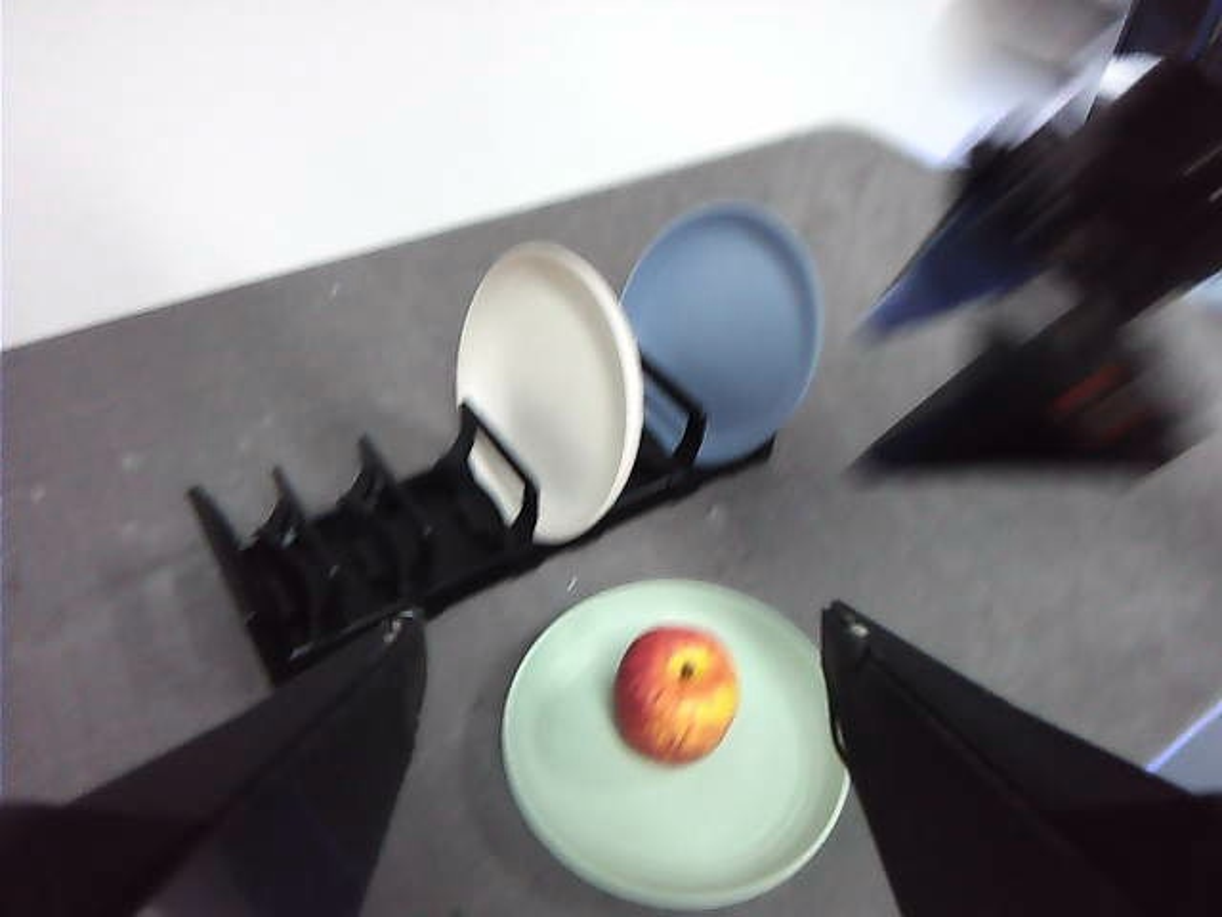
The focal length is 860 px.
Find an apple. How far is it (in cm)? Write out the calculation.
Pixel: (676, 694)
Edge pixels: (676, 625), (676, 765)
Span in the image = 765 − 625 = 140 px
Real span ≈ 7.7 cm
Distance = focal length × real span ÷ span in the image = 860 × 7.7 ÷ 140 = 47.3 cm
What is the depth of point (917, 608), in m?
0.603
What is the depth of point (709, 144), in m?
1.085
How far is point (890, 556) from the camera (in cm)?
63.5
